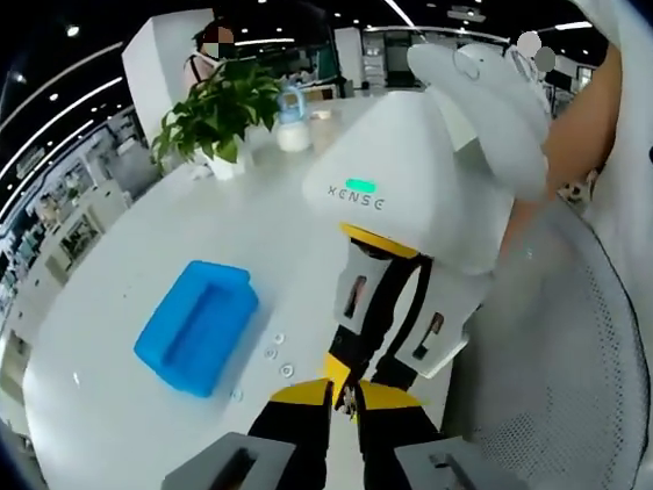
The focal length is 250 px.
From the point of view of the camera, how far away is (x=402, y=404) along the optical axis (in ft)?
0.252

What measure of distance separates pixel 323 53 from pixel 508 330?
1.965m

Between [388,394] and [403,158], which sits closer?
[403,158]

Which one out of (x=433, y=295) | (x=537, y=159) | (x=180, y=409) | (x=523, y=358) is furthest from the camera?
(x=180, y=409)

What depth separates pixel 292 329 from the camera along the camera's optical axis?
282 mm

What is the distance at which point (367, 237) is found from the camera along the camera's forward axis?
71 mm

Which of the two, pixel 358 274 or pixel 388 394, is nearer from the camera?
pixel 388 394

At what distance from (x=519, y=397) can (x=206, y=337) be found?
385mm

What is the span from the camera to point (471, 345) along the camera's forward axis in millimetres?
220

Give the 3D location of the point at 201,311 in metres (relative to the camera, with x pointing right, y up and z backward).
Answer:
(-0.186, -0.094, -0.319)

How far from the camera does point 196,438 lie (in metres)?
0.185

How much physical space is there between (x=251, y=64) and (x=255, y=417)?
747 millimetres

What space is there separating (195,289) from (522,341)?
17.40 inches

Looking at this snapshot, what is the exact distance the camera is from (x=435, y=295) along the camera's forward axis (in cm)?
11.0

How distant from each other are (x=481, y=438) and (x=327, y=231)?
0.362 meters

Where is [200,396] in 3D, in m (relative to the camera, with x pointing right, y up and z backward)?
(-0.150, -0.169, -0.216)

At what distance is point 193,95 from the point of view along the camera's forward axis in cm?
50.8

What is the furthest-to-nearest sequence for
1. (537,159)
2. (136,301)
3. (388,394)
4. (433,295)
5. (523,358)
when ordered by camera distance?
(136,301), (523,358), (433,295), (388,394), (537,159)

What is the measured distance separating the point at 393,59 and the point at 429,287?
22.365 feet

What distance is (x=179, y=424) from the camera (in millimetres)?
197

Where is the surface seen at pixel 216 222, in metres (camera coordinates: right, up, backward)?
(-0.243, 0.052, -0.504)

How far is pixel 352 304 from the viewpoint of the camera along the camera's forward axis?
141 millimetres
